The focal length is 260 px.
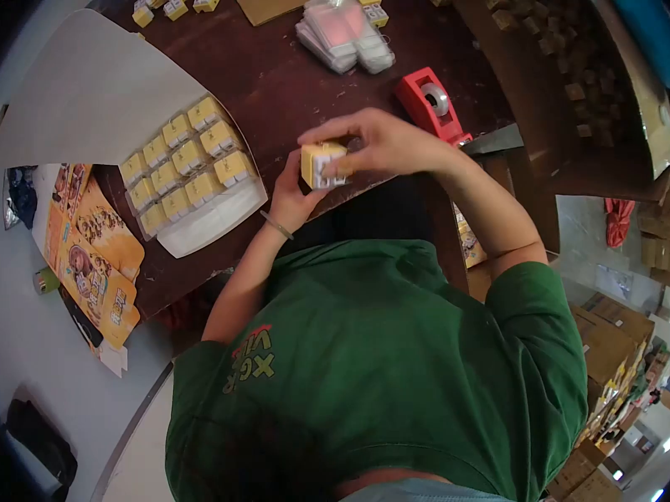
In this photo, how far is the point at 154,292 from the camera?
0.452 meters

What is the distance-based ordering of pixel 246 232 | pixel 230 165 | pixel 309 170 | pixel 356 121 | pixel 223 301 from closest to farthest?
pixel 356 121 → pixel 309 170 → pixel 230 165 → pixel 223 301 → pixel 246 232

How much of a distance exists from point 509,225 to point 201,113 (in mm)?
452

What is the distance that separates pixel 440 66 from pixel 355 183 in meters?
0.300

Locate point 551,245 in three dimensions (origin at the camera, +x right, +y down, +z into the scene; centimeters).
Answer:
(73.3, -1.3, 64.7)

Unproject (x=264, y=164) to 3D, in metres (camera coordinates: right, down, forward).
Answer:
(-0.120, -0.144, 0.403)

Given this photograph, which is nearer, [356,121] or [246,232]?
[356,121]

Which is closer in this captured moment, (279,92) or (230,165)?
(230,165)

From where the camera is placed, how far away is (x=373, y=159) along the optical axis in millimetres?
240

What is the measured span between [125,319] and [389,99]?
73.4cm

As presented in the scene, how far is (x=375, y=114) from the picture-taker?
229mm

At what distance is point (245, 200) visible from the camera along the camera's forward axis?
41.5 centimetres

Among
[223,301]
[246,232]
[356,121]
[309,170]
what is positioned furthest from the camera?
[246,232]

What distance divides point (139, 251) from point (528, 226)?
68.6 centimetres

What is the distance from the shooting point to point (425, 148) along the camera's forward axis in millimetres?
229

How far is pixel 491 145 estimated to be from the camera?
39.25 inches

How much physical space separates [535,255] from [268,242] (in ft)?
1.265

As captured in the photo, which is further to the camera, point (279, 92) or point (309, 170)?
point (279, 92)

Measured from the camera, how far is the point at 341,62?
0.346 metres

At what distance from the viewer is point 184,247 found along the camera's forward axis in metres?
0.401

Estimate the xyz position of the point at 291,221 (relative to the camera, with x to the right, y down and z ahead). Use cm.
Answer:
(-6.4, -4.3, 37.1)

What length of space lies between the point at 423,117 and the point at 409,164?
7.54 inches

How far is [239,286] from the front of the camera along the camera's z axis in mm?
374
